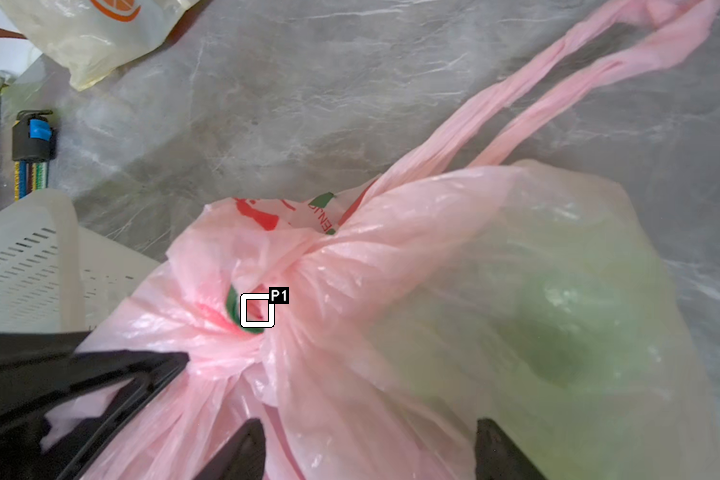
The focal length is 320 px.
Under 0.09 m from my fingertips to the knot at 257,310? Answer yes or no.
Yes
